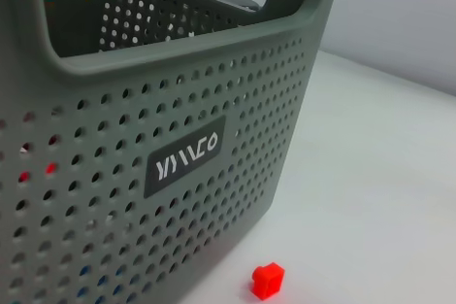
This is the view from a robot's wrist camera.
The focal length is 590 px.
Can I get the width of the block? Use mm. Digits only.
18
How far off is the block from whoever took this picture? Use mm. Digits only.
339
